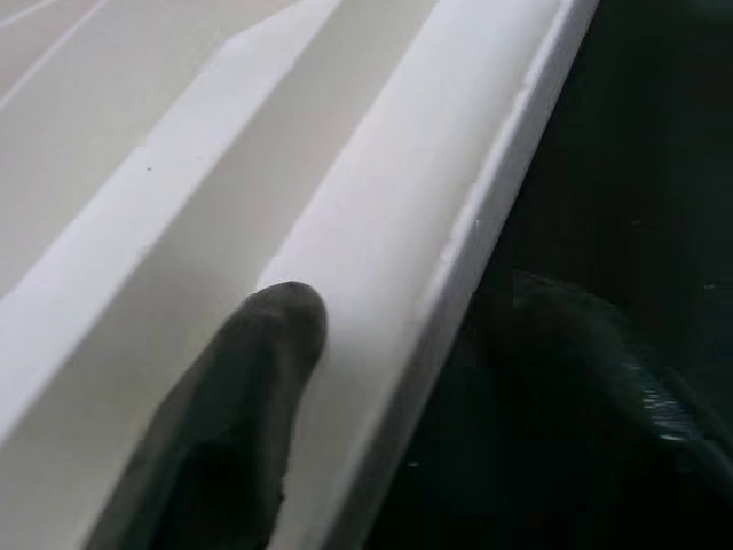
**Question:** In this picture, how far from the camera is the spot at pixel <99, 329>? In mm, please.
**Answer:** around 93 mm

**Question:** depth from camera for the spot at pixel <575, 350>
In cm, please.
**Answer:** around 7.1 cm

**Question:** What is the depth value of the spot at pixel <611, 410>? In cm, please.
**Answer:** around 6.3 cm

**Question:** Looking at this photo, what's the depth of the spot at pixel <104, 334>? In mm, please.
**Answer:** around 94 mm

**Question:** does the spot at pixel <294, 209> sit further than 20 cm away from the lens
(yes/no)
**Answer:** no

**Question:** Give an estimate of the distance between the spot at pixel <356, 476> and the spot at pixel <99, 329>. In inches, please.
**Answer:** around 2.3 in

